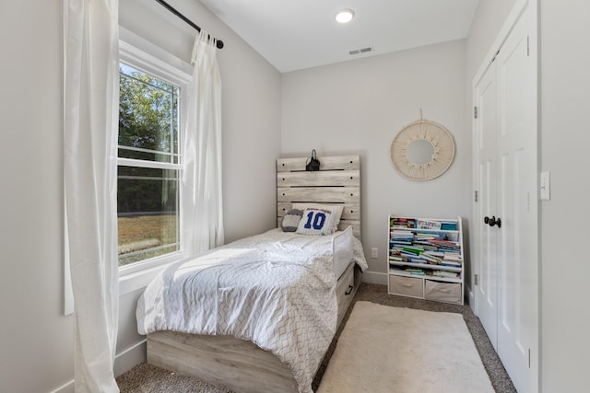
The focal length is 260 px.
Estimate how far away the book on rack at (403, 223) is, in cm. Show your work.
Endpoints: (389, 222), (416, 223)
True size ≈ 29.9 cm
Size in the image = √((416 − 389)² + (223 − 222)²) = 27 px
Distance from the camera = focal length × true size / size in the image = 260 × 29.9 / 27 = 287.9 cm
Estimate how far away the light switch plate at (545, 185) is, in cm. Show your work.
Endpoints: (545, 171), (545, 200)
True size ≈ 12.4 cm
Size in the image = 200 − 171 = 29 px
Distance from the camera = focal length × true size / size in the image = 260 × 12.4 / 29 = 111.2 cm
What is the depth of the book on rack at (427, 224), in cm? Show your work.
Endpoints: (416, 223), (441, 225)
True size ≈ 26.3 cm
Size in the image = √((441 − 416)² + (225 − 223)²) = 25 px
Distance from the camera = focal length × true size / size in the image = 260 × 26.3 / 25 = 273.5 cm
